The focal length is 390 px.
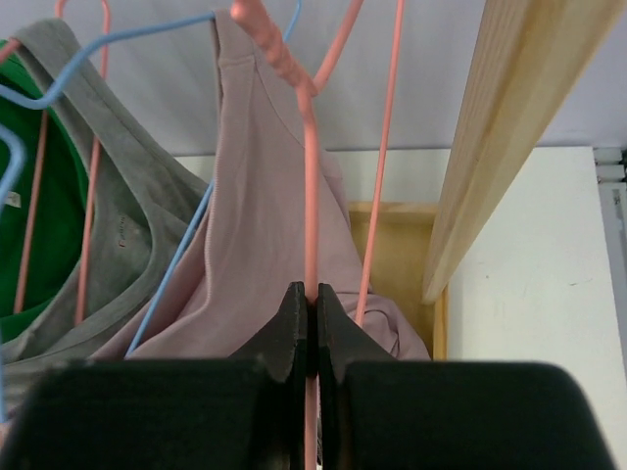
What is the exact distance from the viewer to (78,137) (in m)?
0.290

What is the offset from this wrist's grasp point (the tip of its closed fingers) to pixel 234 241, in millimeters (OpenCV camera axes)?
(-57, -18, 125)

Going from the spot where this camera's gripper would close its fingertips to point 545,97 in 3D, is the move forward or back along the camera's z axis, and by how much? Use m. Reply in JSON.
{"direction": "back", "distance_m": 0.050}

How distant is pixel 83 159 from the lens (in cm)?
29.2

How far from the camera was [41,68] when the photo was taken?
0.853ft

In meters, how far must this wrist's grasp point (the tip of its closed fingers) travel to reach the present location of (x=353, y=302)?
0.370

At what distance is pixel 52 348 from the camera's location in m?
0.231

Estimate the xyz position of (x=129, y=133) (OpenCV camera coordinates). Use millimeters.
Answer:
(-163, -92, 330)

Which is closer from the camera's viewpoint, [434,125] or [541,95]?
[541,95]

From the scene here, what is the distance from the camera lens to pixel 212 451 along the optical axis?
2.9cm

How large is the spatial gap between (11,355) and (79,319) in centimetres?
5.2

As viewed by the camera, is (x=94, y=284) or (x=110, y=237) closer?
(x=94, y=284)

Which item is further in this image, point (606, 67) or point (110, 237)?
point (606, 67)

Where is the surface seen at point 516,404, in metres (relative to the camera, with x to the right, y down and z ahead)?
(0.016, 0.014, 0.031)

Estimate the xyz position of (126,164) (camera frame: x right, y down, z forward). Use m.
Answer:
(-0.160, -0.063, 0.321)

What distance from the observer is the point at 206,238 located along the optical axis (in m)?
0.267

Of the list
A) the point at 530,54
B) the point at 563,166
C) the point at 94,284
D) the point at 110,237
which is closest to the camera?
the point at 530,54

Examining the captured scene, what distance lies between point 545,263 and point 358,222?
0.277 m

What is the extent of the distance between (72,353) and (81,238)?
139 millimetres

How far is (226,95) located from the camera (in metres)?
0.249

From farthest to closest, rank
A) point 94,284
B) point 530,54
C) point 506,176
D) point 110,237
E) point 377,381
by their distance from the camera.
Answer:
1. point 110,237
2. point 94,284
3. point 506,176
4. point 530,54
5. point 377,381

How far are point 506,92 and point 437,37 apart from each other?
38.2 cm

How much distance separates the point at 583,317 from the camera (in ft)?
1.683

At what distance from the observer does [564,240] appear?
0.550m

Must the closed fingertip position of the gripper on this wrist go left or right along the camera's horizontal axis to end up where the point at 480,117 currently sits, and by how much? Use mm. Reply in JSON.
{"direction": "right", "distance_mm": 55}

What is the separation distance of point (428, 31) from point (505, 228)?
0.307 meters

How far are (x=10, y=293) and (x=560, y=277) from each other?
0.618 metres
